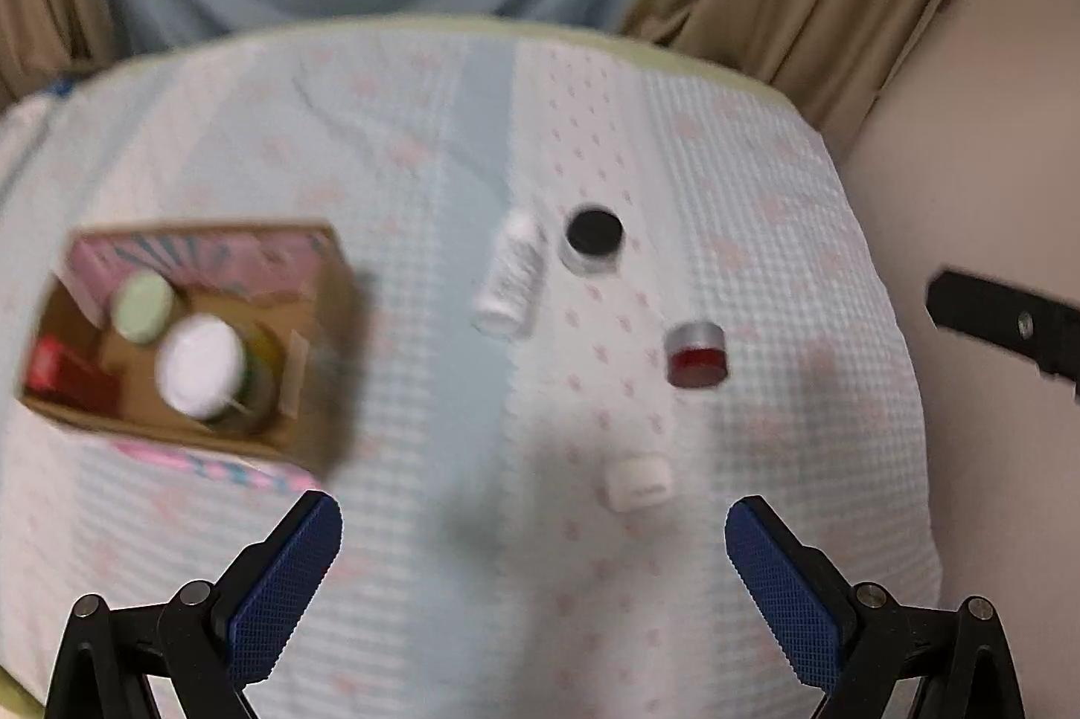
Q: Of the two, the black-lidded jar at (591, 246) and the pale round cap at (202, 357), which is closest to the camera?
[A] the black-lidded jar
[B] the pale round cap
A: [B]
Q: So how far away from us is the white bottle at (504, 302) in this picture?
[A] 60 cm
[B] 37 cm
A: [B]
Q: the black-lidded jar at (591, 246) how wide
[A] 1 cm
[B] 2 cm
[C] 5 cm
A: [C]
